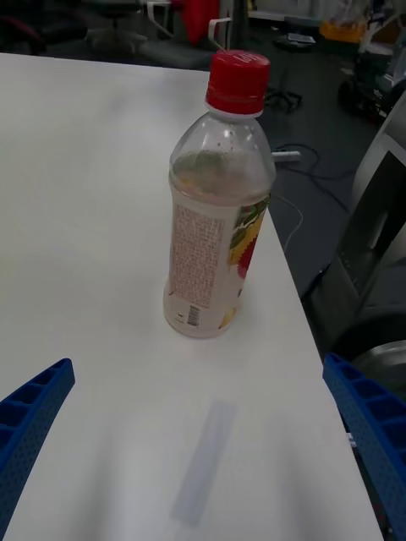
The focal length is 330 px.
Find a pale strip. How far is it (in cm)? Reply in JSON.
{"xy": [204, 461], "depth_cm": 22.6}
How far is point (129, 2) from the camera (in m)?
3.000
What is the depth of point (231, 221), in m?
0.201
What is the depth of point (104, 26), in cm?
330.0
